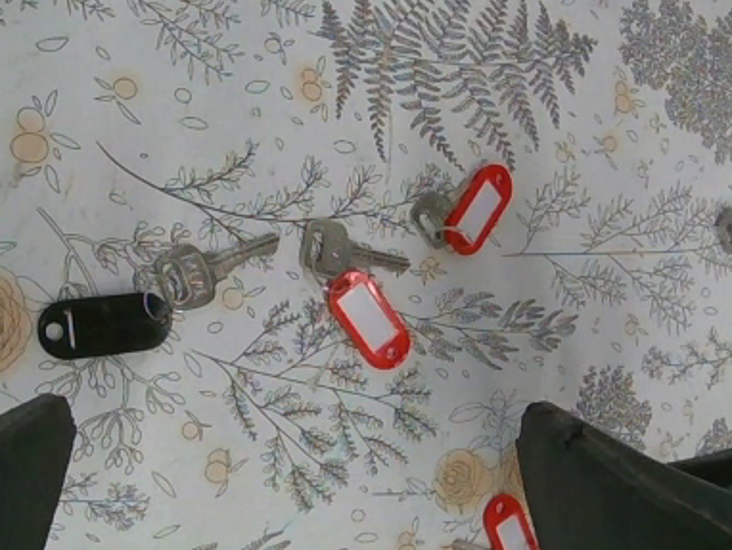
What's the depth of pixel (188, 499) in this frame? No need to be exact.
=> about 28 cm
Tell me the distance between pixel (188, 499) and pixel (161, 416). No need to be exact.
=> about 3 cm
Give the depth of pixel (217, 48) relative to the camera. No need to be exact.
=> about 30 cm
